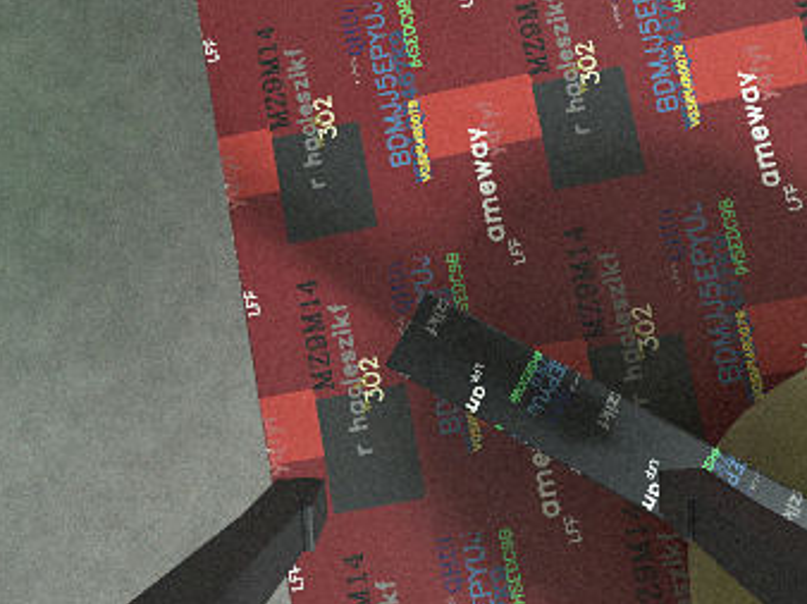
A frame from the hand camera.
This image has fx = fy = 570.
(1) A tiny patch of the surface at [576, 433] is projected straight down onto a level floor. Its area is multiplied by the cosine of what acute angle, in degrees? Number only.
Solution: 0
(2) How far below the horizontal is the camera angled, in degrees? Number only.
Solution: 81
